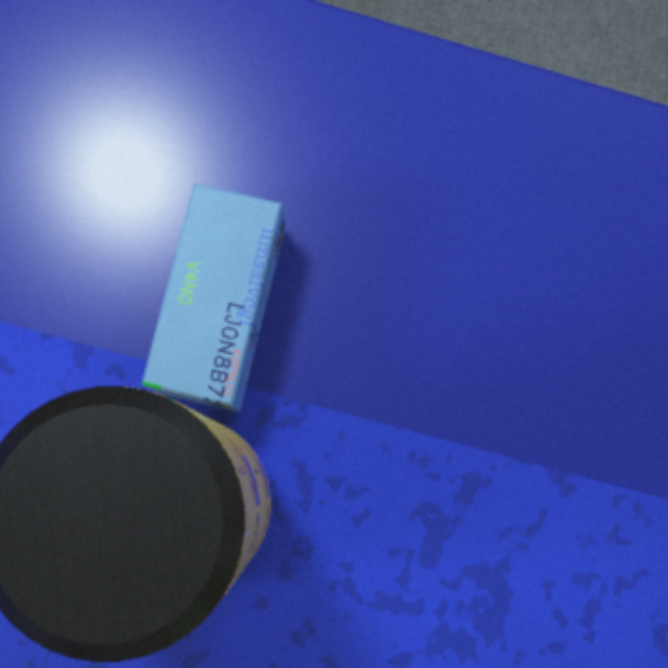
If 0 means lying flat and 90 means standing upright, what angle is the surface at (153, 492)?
around 0°

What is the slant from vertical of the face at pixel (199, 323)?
around 90°

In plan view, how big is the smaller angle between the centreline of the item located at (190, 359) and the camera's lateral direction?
around 77°

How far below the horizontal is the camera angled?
around 83°

